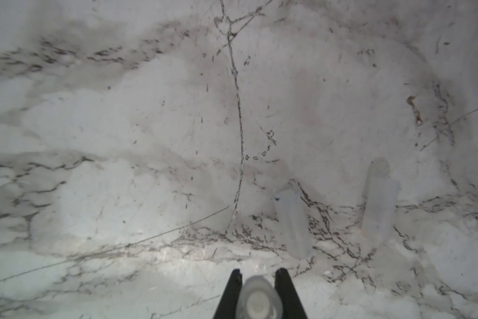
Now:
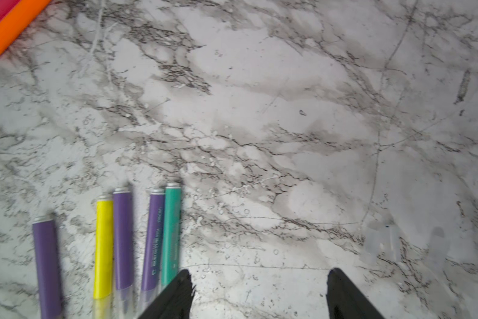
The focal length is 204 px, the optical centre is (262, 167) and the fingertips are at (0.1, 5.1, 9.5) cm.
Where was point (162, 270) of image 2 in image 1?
out of view
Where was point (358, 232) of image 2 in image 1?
[234, 223]
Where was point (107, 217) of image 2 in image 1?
out of view
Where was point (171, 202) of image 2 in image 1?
out of view
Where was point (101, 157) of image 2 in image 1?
out of view
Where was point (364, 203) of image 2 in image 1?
[231, 166]
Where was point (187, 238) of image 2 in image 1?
out of view
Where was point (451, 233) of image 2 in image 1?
[400, 161]
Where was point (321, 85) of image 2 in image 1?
out of view
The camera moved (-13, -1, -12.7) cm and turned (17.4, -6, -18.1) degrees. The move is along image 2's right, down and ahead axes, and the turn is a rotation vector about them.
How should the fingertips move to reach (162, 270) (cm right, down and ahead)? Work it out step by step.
Same point in image 1: out of view, so can't triangulate
Depth: about 21.5 cm
Right of the camera: about -10.5 cm
Down from the camera: about 10.2 cm
From the fingertips = (right, down, depth) - fingertips = (-10.5, 10.2, 21.5) - (0.1, 5.1, 9.5) = (-10.6, 5.1, 12.0) cm
Between the fingers? no
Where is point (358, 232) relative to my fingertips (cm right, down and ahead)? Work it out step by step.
Same point in image 1: (234, 223)
Lens distortion: small
With the camera's turn undone = (234, 223) rotated by (-17.4, 6, 18.1) degrees = (225, 285)
Shift in x = 225 - 358 = -133 px
Pixels from centre = 225 - 262 = -37 px
Depth = (focal length * move right - pixels from centre * move ahead) / shift = (204 * (-13) - (-37) * (-12.7)) / (-133) = (-2652 - 469.9) / (-133) = -3121.9 / (-133) = 23.5 cm
Right of the camera: about 11.2 cm
Down from the camera: about 7.0 cm
From the fingertips = (right, down, depth) - fingertips = (11.2, 7.0, 23.5) - (0.1, 5.1, 9.5) = (11.1, 1.9, 14.0) cm
Between the fingers? no
